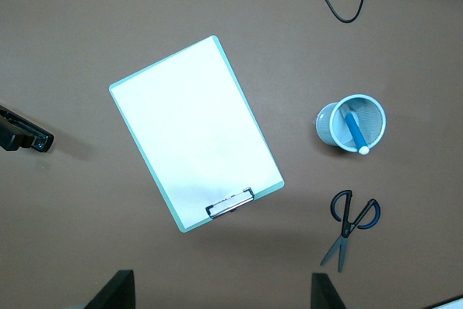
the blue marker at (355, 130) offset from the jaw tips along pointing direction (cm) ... 33.4
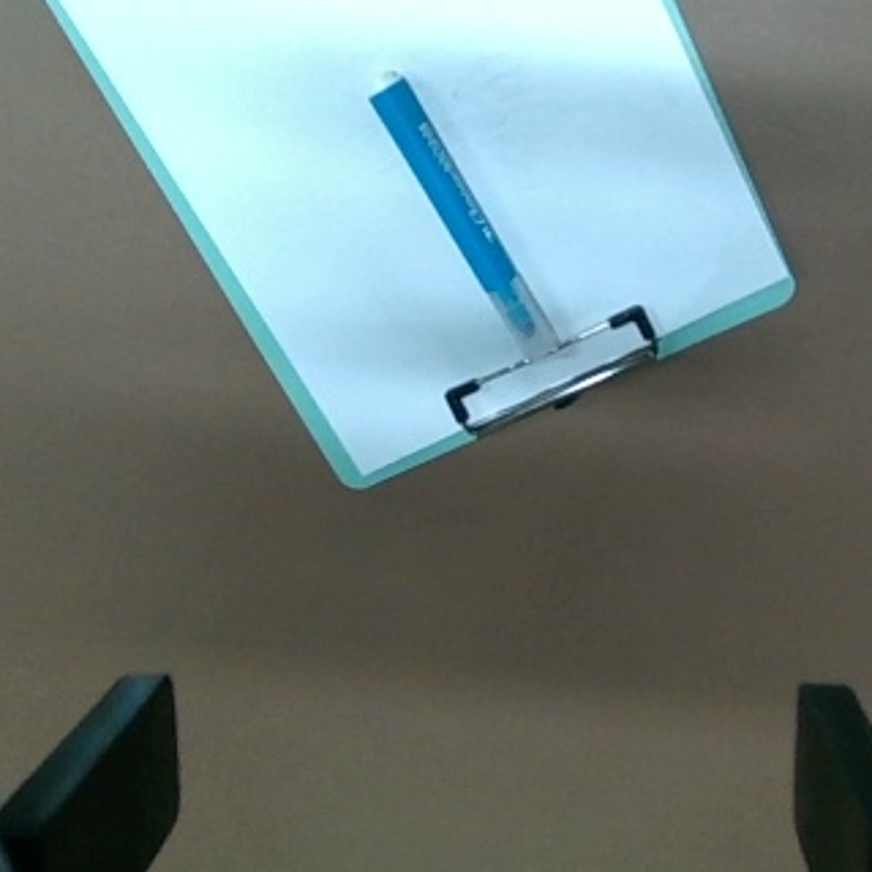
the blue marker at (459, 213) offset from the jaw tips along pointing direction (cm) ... 27.4
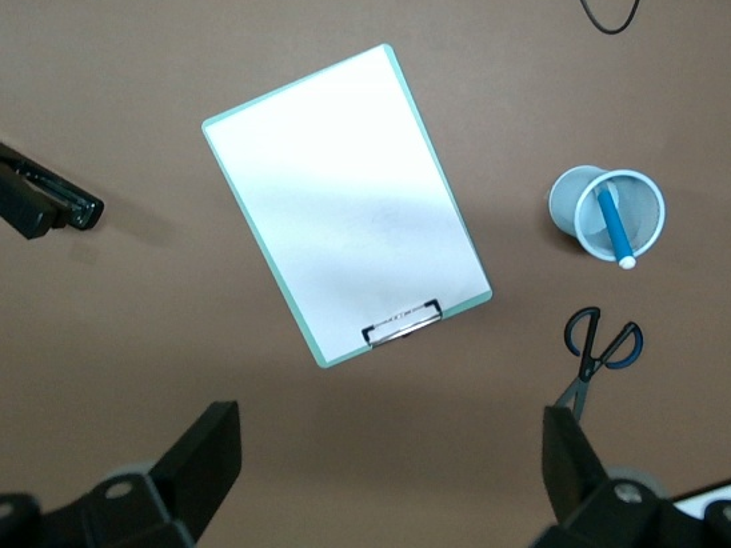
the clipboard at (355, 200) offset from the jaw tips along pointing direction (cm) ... 42.1
